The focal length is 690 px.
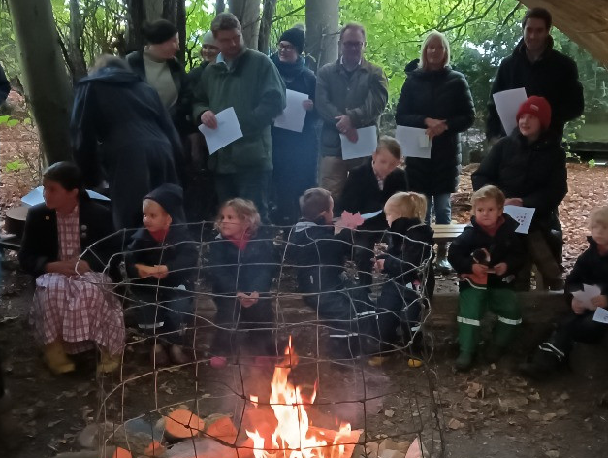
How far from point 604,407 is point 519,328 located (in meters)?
0.78

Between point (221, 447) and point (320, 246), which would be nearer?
point (221, 447)

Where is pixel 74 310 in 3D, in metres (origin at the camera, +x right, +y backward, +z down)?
(-1.29, -3.98, 0.46)

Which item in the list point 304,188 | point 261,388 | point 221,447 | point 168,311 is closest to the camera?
point 221,447

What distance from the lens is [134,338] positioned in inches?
177

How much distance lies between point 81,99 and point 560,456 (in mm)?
3458

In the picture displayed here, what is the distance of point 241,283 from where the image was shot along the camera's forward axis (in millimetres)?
4339

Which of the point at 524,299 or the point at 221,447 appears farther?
the point at 524,299

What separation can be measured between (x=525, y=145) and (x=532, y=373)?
1.49 meters

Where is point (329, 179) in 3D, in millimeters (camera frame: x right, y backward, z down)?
(200, -5383, -387)

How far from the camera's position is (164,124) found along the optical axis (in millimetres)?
4637

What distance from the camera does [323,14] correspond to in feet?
21.1

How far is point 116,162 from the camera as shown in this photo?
4.42 metres

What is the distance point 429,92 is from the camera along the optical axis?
16.7ft

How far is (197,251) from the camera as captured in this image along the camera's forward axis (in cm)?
432

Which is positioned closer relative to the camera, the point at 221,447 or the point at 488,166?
the point at 221,447

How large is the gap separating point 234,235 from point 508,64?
7.85 ft

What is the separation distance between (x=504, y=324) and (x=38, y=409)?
8.93 ft

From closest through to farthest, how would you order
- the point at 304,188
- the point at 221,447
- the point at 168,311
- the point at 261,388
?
the point at 221,447 → the point at 261,388 → the point at 168,311 → the point at 304,188

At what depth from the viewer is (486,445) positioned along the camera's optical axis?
3446 mm

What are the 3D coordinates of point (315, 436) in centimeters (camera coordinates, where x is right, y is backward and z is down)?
(5, -295, 89)

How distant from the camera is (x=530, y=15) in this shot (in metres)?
4.59

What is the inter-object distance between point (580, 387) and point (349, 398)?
135 centimetres
